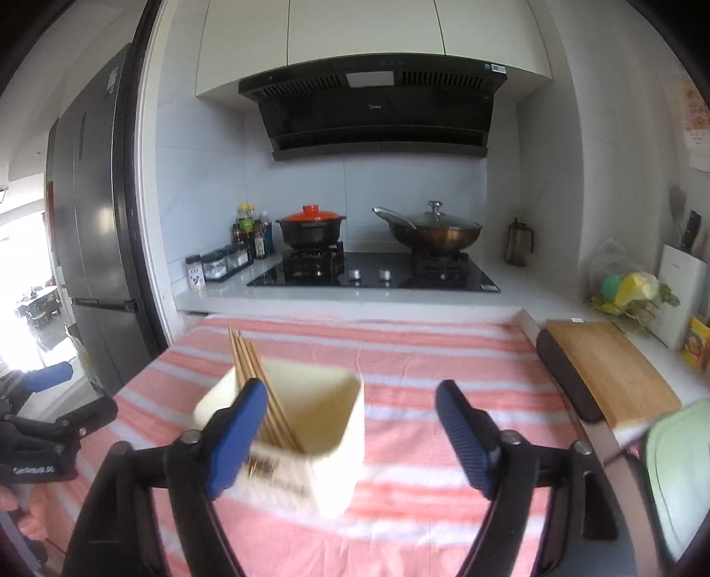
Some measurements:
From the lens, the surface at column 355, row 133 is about 0.90 metres away.
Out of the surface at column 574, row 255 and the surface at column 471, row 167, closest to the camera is the surface at column 574, row 255.
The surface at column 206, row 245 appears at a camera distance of 0.92 metres.
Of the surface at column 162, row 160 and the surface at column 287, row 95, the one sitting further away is the surface at column 287, row 95.
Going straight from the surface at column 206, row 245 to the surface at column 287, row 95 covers 0.65 metres.
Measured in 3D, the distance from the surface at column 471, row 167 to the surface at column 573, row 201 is 0.51 metres.
